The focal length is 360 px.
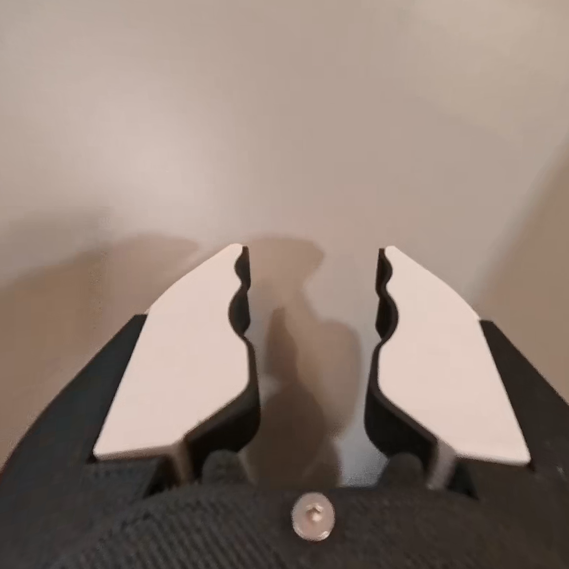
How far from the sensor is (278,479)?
14.5 centimetres

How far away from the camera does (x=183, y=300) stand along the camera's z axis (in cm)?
10.1

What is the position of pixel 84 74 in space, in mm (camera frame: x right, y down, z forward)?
(-117, -126, 219)

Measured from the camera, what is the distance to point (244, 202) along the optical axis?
184 millimetres

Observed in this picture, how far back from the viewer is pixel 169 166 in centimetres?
19.4

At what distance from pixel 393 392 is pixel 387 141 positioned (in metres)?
0.15

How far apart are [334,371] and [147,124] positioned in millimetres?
168

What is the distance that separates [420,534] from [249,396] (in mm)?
38

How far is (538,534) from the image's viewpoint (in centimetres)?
5.1

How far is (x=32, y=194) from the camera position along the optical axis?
196 millimetres

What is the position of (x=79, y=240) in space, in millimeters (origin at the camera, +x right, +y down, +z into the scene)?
(-100, -23, 186)

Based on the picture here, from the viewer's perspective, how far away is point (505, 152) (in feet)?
0.58

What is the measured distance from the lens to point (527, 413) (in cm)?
6.7

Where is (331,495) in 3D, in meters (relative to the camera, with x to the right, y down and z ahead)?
(0.007, 0.031, 0.054)

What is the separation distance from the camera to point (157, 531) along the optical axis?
0.05 m
